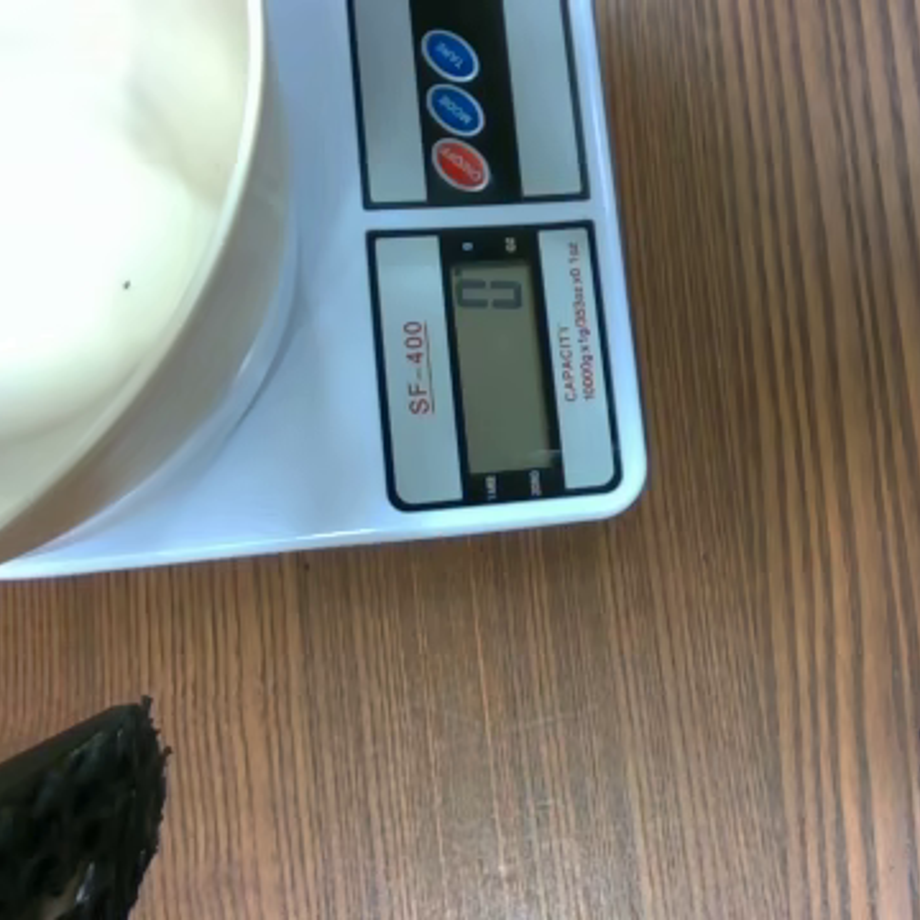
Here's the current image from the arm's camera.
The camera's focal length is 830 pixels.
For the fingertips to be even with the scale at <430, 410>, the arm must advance 11.3 centimetres.
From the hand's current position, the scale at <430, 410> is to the left.
